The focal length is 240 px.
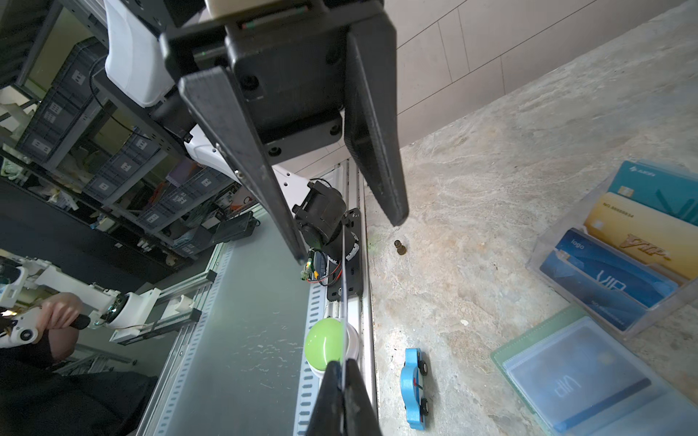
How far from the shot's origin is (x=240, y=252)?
0.739 metres

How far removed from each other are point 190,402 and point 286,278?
11.94 inches

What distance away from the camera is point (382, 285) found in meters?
0.415

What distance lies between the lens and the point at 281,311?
0.506 meters

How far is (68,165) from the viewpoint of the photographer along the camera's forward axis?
2.246 metres

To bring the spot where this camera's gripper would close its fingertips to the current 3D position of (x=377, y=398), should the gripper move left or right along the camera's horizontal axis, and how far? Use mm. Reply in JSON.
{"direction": "right", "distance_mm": 56}

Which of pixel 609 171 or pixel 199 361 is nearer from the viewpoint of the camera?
pixel 609 171

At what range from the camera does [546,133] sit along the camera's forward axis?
1.314ft

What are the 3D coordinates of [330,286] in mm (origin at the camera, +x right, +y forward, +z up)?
(-11, 456, -89)

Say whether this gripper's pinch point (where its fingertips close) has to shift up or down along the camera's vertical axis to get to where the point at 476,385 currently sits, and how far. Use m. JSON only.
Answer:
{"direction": "down", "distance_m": 0.108}

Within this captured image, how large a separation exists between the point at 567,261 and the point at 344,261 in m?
0.301

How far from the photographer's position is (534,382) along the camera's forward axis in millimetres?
245

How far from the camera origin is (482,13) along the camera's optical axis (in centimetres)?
47.0

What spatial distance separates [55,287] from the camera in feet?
2.324

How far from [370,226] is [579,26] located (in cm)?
53.7

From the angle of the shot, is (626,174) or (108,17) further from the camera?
(626,174)

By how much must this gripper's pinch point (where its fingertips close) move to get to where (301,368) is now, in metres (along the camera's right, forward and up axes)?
(-0.057, 0.312, -0.156)

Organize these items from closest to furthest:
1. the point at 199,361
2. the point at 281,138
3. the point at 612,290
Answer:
the point at 281,138, the point at 612,290, the point at 199,361

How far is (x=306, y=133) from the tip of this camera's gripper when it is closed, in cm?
11.6

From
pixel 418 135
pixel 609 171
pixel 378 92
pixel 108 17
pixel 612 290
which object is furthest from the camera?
pixel 418 135

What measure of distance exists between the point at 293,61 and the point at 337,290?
0.376 metres

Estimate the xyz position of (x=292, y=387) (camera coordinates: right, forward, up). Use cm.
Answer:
(-7.0, 39.6, -22.9)

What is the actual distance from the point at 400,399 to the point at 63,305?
876 millimetres

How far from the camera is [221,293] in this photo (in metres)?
0.669

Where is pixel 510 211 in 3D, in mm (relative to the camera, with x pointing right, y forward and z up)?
(257, 362, 32)

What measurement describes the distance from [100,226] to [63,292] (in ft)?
8.177

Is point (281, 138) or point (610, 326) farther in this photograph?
point (610, 326)
